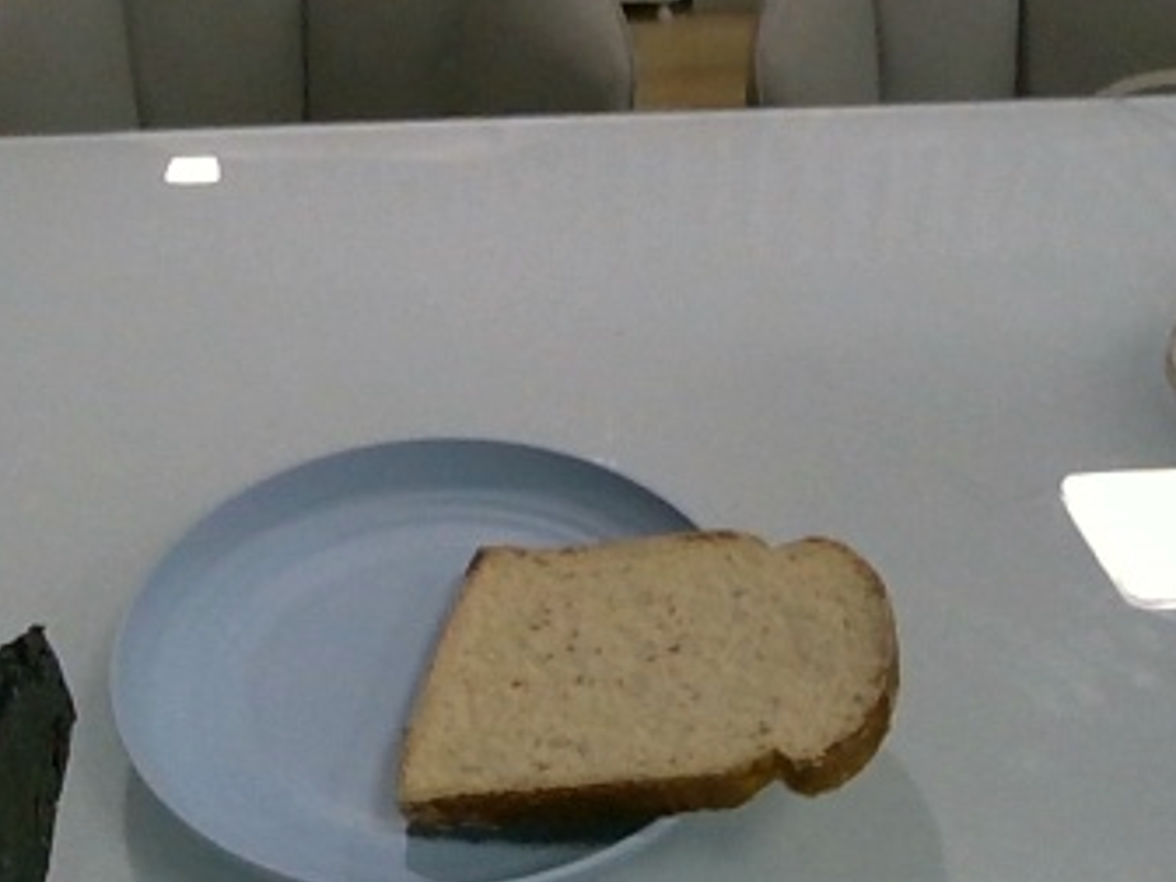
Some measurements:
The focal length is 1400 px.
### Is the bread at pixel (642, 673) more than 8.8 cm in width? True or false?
true

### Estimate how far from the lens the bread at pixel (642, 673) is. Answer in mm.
399

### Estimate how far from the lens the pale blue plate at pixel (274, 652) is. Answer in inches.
17.8

